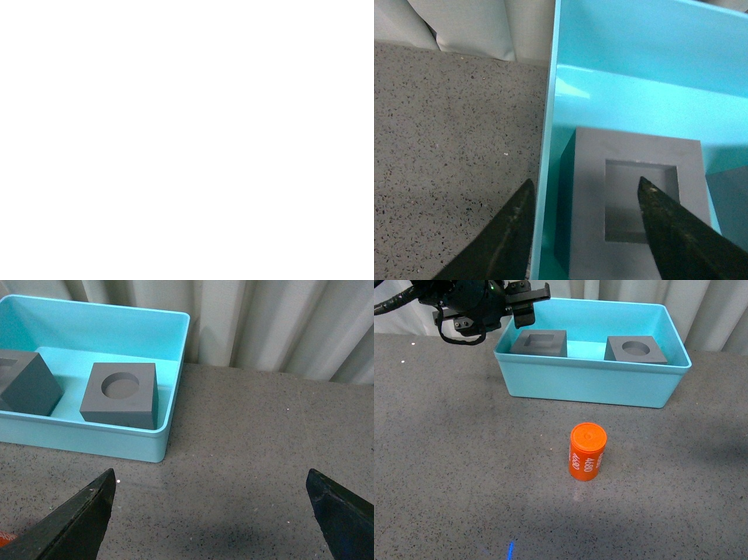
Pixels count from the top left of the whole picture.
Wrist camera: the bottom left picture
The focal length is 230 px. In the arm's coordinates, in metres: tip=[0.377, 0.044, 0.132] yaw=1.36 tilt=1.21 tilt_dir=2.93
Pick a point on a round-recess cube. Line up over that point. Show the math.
Round-recess cube: pixel (119, 393)
Going straight down, the gripper lands at: (191, 559)
Gap right in the image: about -0.101 m
Gap up in the image: about 0.184 m
Image right, in the arm's axes = (cos(yaw), sin(yaw)) = (cos(1.36), sin(1.36)) = (0.209, 0.978)
Image up, in the arm's axes = (-sin(yaw), cos(yaw)) = (-0.978, 0.209)
Move = gap right * image right + gap up * image up = -0.101 * (0.209, 0.978) + 0.184 * (-0.978, 0.209) = (-0.201, -0.060) m
Goal = tip + move = (0.377, 0.044) + (-0.201, -0.060) = (0.176, -0.016) m
Length of the move = sqrt((-0.201)^2 + (-0.060)^2) = 0.210 m
Lined up already (within 0.02 m)? 0.210 >= 0.02, so no
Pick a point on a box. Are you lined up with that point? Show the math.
Box: pixel (88, 441)
Going straight down, the gripper lands at: (191, 559)
Gap right in the image: about -0.132 m
Gap up in the image: about 0.119 m
Image right, in the arm's axes = (cos(yaw), sin(yaw)) = (cos(1.36), sin(1.36)) = (0.209, 0.978)
Image up, in the arm's axes = (-sin(yaw), cos(yaw)) = (-0.978, 0.209)
Move = gap right * image right + gap up * image up = -0.132 * (0.209, 0.978) + 0.119 * (-0.978, 0.209) = (-0.144, -0.104) m
Goal = tip + move = (0.377, 0.044) + (-0.144, -0.104) = (0.233, -0.060) m
Length of the move = sqrt((-0.144)^2 + (-0.104)^2) = 0.178 m
Lined up (within 0.02 m)? 0.178 >= 0.02, so no
